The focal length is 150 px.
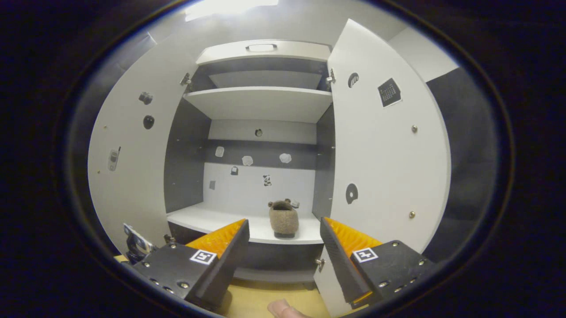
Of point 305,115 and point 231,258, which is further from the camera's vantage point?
point 305,115

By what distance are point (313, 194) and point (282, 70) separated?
1.919ft

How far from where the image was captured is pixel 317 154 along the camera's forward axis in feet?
1.865

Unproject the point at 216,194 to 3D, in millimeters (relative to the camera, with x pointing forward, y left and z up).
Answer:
(562, 299, -161)

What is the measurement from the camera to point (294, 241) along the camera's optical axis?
11.52 inches

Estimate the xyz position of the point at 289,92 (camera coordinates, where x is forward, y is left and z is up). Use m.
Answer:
(0.361, -0.016, 0.230)

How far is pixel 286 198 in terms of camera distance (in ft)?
1.859

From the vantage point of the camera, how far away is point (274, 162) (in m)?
0.581

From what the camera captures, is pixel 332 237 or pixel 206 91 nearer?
pixel 332 237

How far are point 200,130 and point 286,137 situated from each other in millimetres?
371

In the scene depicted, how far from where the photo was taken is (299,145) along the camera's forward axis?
0.589 metres

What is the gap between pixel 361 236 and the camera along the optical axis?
8.9 centimetres

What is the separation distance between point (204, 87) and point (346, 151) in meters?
0.586

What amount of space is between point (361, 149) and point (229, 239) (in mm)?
223

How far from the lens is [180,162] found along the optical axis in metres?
0.394

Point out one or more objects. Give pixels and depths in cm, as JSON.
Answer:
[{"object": "white shoe cabinet", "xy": [261, 104], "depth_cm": 44.4}]

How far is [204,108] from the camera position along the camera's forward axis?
0.461 meters

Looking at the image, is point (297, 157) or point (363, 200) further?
point (297, 157)
